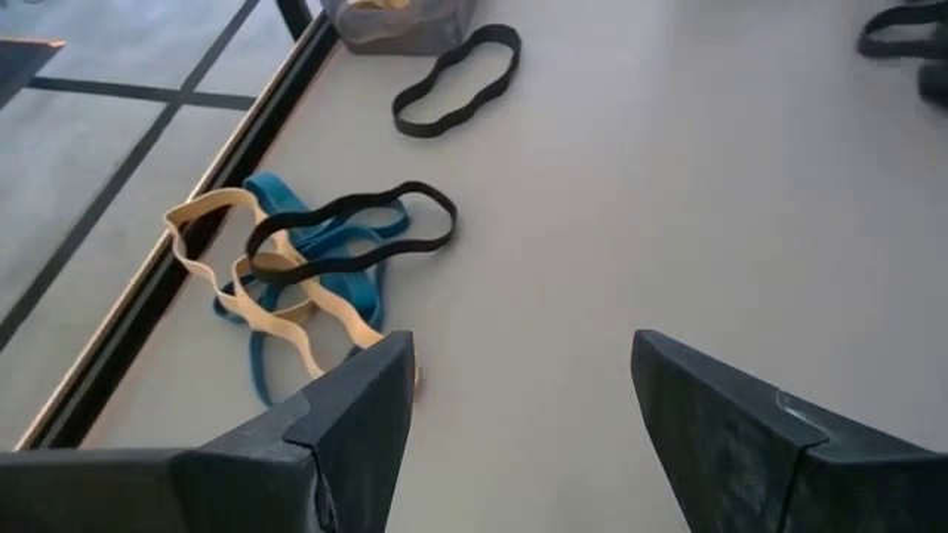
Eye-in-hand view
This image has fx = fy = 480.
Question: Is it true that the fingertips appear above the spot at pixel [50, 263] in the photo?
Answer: No

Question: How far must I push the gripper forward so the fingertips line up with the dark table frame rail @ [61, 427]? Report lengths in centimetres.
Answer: About 15.5 cm

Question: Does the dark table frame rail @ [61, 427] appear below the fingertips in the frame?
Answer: Yes

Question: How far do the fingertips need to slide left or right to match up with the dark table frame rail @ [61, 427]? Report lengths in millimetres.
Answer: 279 mm to the left

